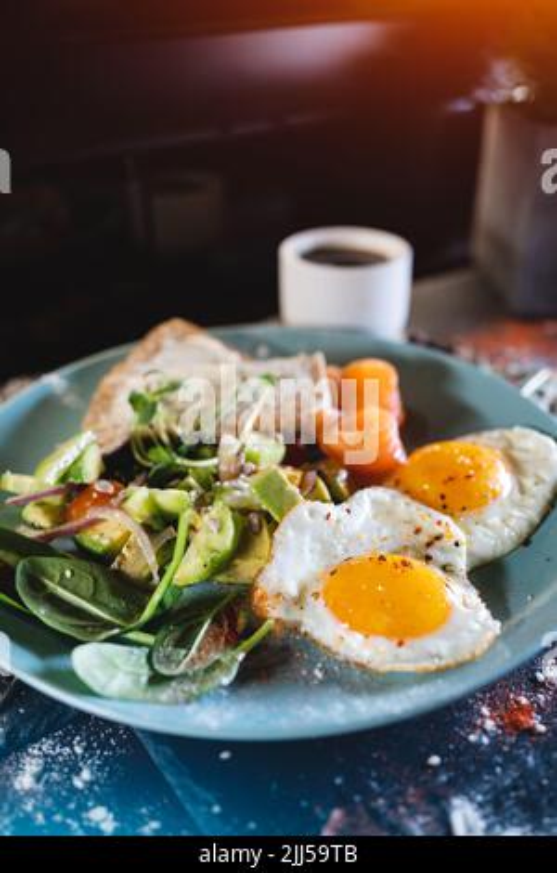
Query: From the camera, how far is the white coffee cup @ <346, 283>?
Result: 72.0 cm
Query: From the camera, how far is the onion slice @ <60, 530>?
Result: 55.2 cm
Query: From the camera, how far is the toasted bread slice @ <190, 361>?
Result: 68.4 cm
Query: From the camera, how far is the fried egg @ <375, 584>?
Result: 51.8 cm
